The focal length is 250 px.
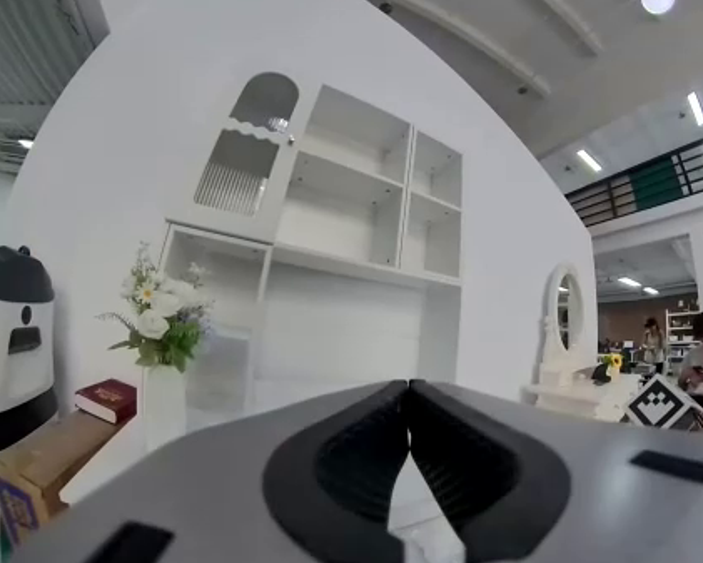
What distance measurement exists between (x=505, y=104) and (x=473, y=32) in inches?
63.04

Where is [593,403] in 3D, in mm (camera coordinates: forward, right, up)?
(837, 1151, -648)

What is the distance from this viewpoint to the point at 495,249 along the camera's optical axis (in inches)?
49.65

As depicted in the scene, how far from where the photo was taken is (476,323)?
116.6 cm

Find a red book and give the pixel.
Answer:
(106,401)

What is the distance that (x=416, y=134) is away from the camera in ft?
3.026

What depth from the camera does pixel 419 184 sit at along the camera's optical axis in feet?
3.892

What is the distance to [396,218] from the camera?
88.1 cm

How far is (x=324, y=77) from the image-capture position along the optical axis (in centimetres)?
107.6

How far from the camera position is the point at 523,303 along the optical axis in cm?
130.1

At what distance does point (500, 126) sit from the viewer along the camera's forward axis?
147.1 centimetres

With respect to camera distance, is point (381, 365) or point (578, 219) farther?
point (578, 219)

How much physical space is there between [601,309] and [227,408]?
25.782ft

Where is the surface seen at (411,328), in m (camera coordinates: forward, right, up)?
(1.115, 0.268, -0.216)

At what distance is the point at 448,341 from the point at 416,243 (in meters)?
0.479

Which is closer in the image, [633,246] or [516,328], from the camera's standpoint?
[516,328]

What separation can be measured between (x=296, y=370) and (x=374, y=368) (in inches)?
12.63

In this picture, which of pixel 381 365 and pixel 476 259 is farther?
pixel 476 259
